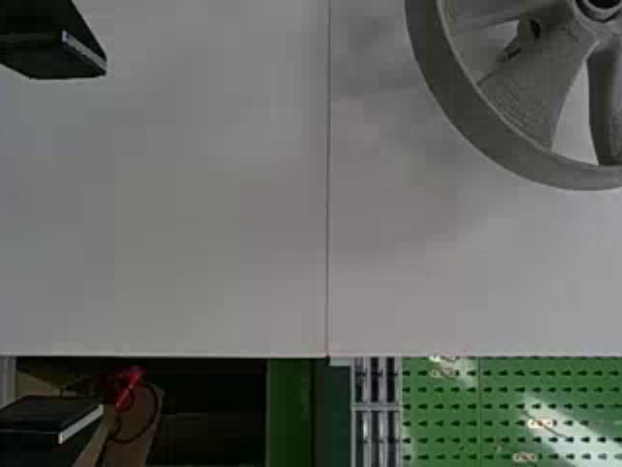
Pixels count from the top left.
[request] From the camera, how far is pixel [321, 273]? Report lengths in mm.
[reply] 404 mm.
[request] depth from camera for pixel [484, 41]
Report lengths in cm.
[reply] 42.9 cm.
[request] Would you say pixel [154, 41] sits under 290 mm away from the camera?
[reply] No.
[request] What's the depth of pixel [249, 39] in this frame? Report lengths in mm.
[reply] 423 mm.
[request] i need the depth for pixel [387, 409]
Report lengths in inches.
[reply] 42.6 in.
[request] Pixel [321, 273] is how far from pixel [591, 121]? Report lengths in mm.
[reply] 266 mm.
